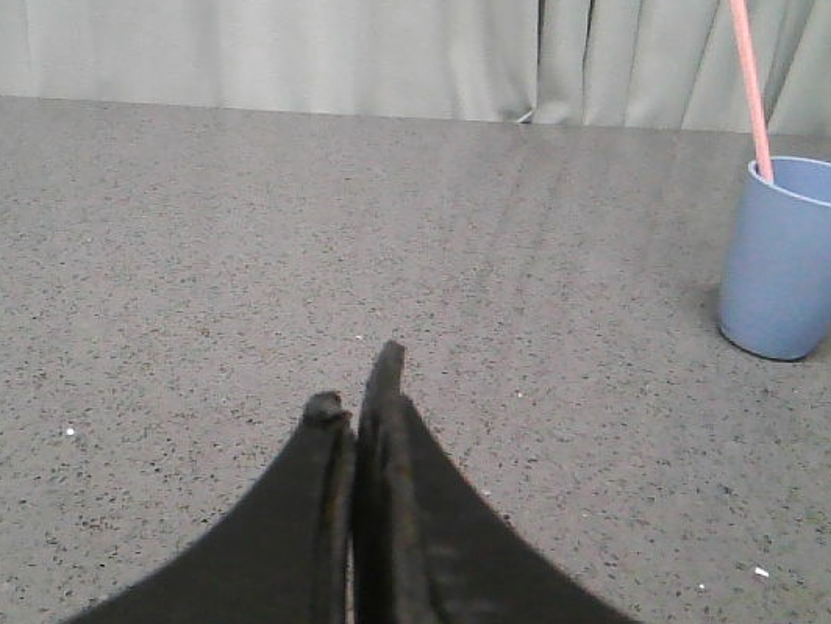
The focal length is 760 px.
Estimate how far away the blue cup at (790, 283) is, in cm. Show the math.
Actual size: about 12.1 cm
Endpoints: (773, 359), (820, 161)
Size in pixels = sqrt((820 - 773)^2 + (359 - 161)^2) = 204 px
Distance from the camera = focal length * actual size / size in pixels = 760 * 12.1 / 204 = 45.1 cm
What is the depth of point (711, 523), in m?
0.34
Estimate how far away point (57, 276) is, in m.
0.48
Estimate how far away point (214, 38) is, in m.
0.78
